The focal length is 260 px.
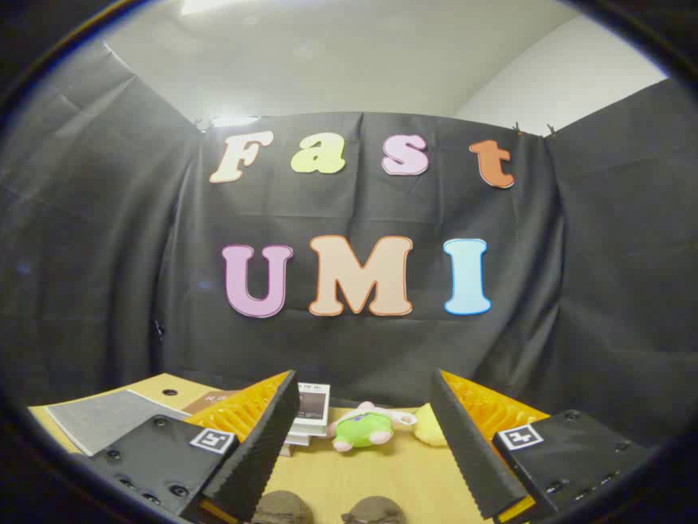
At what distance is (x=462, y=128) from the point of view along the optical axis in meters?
1.068

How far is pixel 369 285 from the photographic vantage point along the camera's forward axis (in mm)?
954

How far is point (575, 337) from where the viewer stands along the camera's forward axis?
67.0cm

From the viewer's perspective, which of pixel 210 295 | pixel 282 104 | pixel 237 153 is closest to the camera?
pixel 210 295

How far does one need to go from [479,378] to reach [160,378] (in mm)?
1214

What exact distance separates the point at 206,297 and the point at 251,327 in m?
0.261

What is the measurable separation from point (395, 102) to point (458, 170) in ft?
2.652

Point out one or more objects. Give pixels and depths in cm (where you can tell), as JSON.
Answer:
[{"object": "counter", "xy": [364, 487]}, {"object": "green plush toy", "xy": [364, 427], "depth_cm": 46.6}, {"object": "grey textured mat", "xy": [104, 419]}]

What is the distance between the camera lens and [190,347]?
3.110ft

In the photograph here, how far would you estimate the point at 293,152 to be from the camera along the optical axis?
3.708ft

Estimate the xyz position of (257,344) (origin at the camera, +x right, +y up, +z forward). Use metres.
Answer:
(-0.362, -0.362, 0.940)

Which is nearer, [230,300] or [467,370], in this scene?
[467,370]

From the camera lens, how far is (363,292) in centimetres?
95.1

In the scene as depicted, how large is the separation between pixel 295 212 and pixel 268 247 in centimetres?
19.9

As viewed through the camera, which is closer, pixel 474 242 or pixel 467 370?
pixel 467 370

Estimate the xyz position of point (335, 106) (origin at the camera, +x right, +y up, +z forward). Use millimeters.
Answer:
(-110, 1131, 1401)

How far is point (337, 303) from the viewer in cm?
95.2

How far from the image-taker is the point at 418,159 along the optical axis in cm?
105.9
